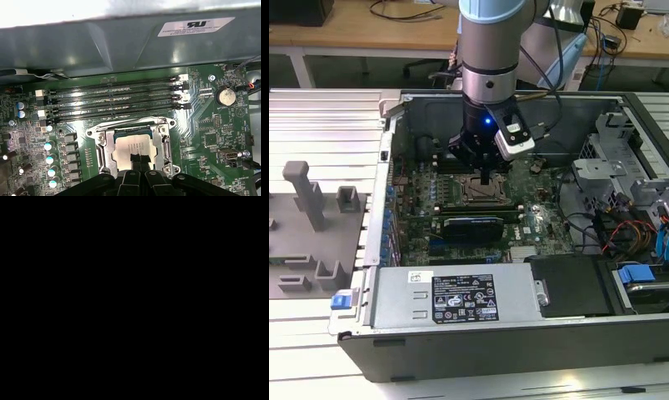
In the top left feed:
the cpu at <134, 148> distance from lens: 18 cm
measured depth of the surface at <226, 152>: 18 cm
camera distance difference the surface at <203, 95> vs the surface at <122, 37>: 11 cm
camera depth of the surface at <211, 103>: 19 cm
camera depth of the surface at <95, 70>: 17 cm
